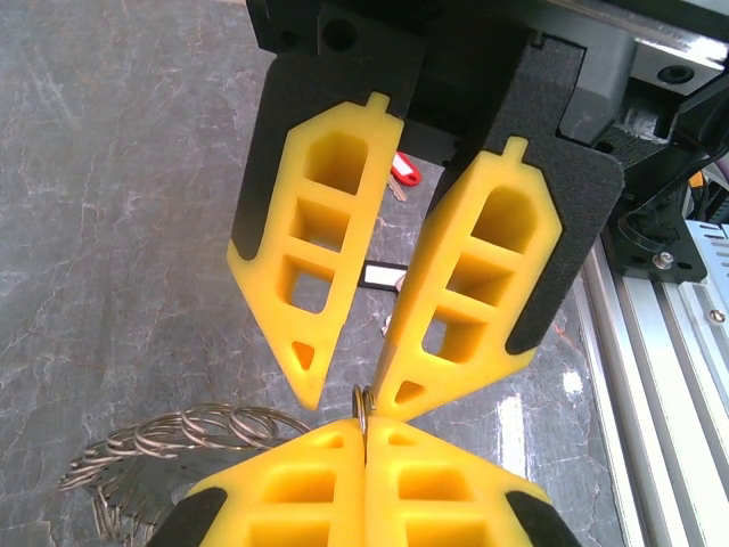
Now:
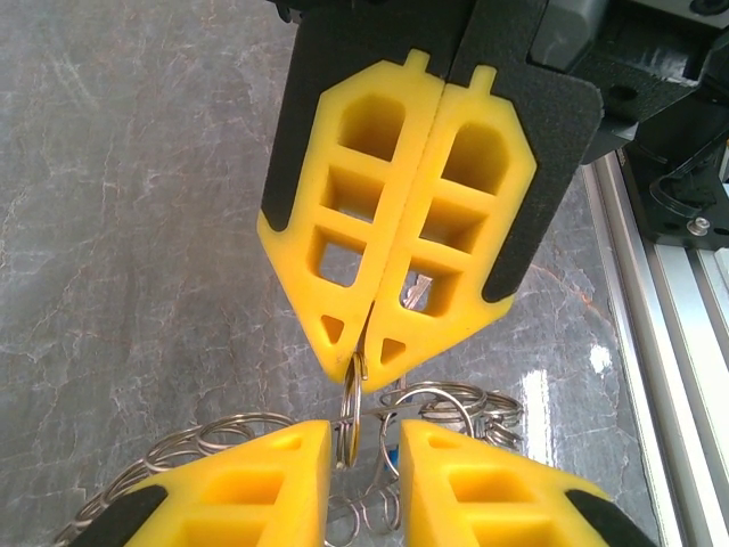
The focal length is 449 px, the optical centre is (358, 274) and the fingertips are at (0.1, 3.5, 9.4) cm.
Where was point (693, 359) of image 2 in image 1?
[658, 386]
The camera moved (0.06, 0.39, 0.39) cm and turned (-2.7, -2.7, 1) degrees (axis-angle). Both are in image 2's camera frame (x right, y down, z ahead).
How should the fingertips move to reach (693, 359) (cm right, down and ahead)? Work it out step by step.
In image 1: (658, 386)
Lens distortion: small
With the camera's turn undone = (658, 386) rotated by (2.7, 2.7, -1) degrees = (688, 362)
Disparity in x = 688 - 693 = -5 px, too small to triangulate
Depth by eye ≈ 27.0 cm
Right of the camera ≈ 20.3 cm
Down from the camera ≈ 5.2 cm
From the fingertips = (right, down, depth) - fingertips = (20.3, 5.2, 27.0) - (0.1, 3.5, 9.4) = (20.2, 1.7, 17.6) cm
Is that point where the fingertips would close? no
